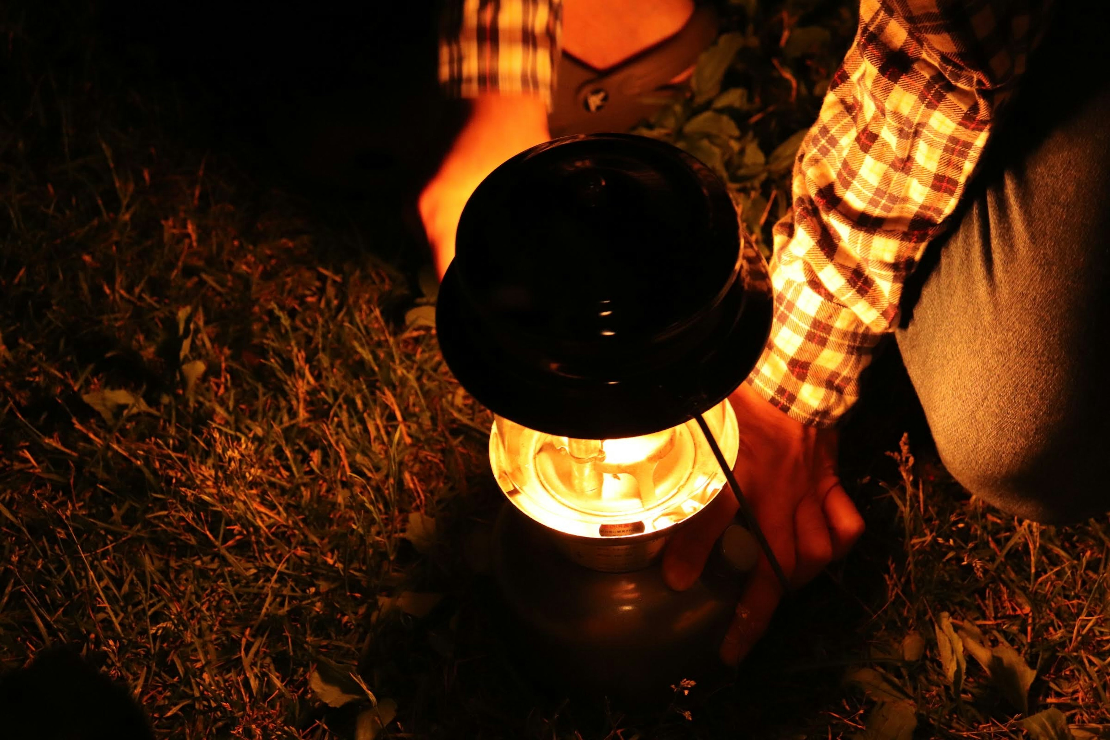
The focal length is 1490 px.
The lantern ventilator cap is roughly 0.144 m across.
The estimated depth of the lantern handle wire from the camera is 0.763 m.
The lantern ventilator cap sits 0.639 m from the camera.
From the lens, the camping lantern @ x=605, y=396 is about 0.664 m away.
